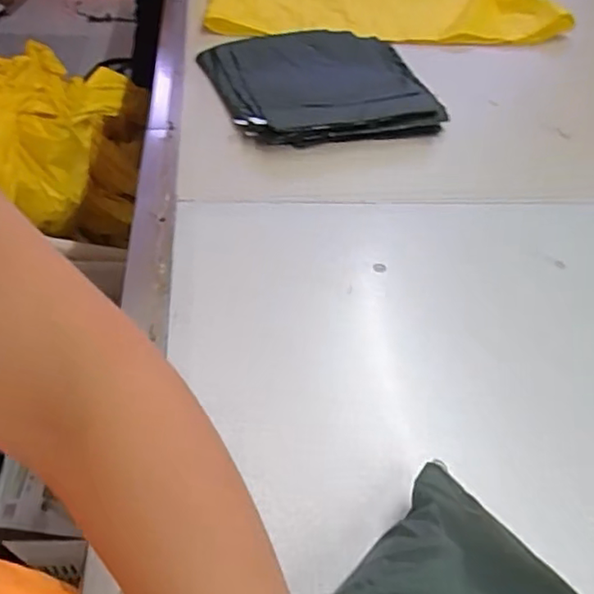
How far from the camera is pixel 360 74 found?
976mm

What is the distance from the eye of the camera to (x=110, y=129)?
4.943ft

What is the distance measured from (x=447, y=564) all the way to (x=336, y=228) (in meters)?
0.426

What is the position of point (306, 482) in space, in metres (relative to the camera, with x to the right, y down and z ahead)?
(0.008, 0.153, 0.515)

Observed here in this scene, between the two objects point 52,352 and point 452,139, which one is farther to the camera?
point 452,139

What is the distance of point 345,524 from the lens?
0.493m

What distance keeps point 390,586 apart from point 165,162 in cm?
61.0

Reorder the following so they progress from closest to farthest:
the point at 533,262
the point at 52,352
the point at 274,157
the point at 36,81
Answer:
the point at 52,352 < the point at 533,262 < the point at 274,157 < the point at 36,81

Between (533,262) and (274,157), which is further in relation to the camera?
(274,157)

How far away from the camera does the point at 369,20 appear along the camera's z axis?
119.8 centimetres

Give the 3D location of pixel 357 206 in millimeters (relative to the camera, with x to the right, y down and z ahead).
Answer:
(78, -118, 772)

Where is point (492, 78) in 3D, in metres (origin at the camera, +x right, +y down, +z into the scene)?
(0.388, -0.434, 1.181)

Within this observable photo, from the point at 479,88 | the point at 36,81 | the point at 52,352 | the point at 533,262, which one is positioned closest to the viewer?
the point at 52,352

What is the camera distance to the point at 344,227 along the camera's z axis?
74.1 cm

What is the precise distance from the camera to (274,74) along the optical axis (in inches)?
38.47

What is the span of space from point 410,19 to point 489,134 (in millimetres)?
426

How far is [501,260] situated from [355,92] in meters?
0.377

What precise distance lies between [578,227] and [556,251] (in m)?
0.046

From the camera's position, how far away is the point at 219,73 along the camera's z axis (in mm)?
966

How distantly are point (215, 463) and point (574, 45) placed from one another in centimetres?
120.6

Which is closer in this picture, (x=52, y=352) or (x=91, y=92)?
(x=52, y=352)

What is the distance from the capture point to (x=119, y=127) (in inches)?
58.80

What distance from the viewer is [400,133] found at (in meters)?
0.878
